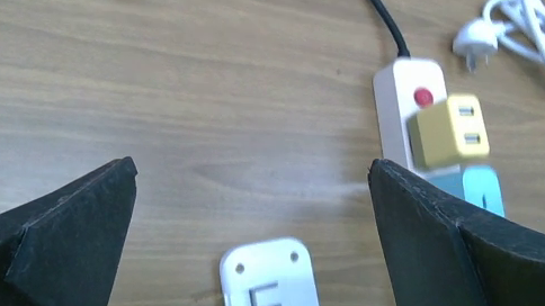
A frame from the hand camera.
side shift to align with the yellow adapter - right: 11.7 centimeters
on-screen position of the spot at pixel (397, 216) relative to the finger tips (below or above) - below
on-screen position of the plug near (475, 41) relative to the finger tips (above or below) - above
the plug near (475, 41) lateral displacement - right: 17.6 centimeters
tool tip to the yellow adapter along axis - 8.3 centimeters
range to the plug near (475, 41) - 36.1 centimeters
